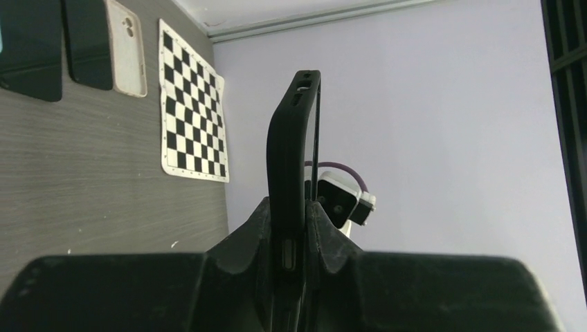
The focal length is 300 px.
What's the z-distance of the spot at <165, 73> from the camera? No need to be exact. 63 cm
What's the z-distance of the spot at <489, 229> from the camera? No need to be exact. 81 cm
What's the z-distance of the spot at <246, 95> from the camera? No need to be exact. 93 cm
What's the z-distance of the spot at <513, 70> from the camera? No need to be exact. 81 cm
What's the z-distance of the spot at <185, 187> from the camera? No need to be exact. 66 cm
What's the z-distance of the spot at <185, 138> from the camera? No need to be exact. 69 cm
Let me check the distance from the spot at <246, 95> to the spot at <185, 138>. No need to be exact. 31 cm
